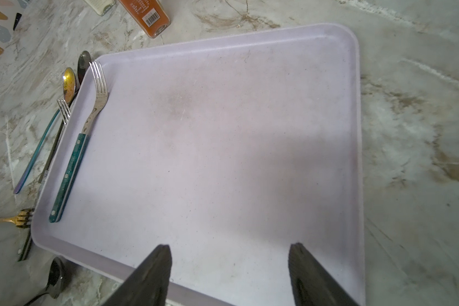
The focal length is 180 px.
Does moving the steel fork at (64, 110) to the image centre require increasing its x-coordinate?
(A) yes
(B) no
=> (A)
To slide the steel fork at (64, 110) away from the centre of the photo, which side of it should you push on, left or right?
(A) right
(B) left
=> (A)
